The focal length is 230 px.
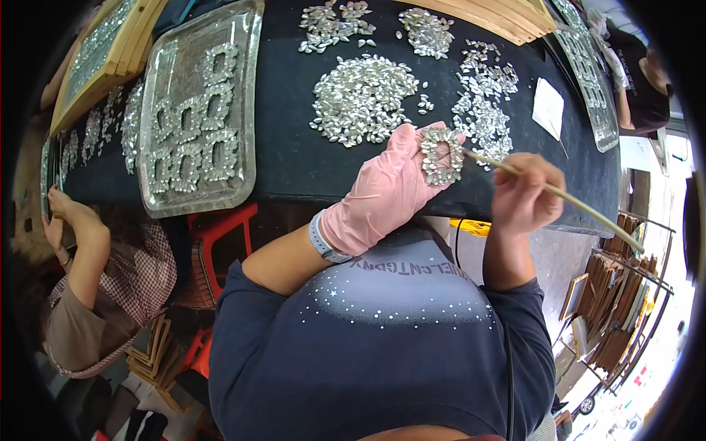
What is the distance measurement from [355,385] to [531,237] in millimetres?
1447

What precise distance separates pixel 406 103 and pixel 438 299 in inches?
8.62

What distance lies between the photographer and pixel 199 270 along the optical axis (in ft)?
1.789

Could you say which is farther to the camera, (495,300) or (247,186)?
(495,300)

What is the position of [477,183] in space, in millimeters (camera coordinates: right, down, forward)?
(154, -60, 256)

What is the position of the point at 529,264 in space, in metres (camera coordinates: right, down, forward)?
(0.256, 0.051, 0.260)

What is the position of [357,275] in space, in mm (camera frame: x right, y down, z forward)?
(1, 46, 231)

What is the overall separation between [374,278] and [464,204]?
0.145 metres

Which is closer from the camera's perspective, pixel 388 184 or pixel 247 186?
pixel 388 184

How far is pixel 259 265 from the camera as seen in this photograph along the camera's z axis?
0.272 meters

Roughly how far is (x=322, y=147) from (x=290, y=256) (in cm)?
13.1

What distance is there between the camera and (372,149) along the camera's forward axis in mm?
239

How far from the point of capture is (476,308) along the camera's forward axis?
0.206 metres

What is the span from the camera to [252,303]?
0.243 meters

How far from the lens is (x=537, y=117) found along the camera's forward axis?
23.6cm

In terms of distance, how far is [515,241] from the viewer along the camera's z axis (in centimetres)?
21.3

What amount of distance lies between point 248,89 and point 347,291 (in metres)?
0.243

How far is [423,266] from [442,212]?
0.071 meters

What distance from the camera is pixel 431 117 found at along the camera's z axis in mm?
232

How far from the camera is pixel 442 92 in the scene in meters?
0.226
